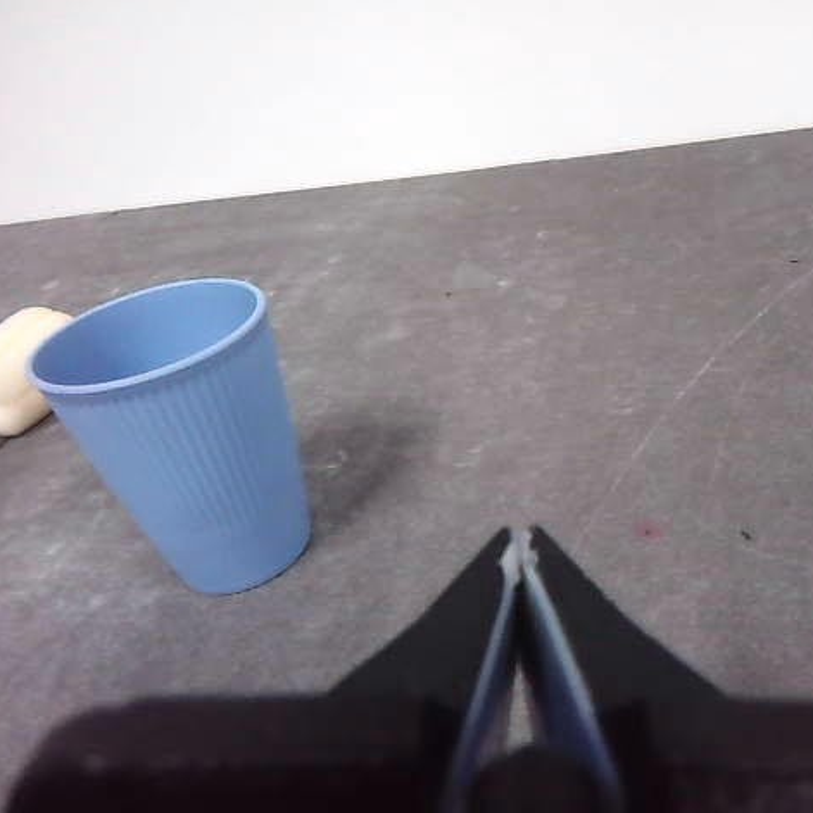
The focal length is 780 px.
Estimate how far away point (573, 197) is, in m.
0.637
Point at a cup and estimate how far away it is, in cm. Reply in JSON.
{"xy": [159, 380], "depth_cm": 25.1}
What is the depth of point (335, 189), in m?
0.759
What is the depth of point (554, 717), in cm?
9.5
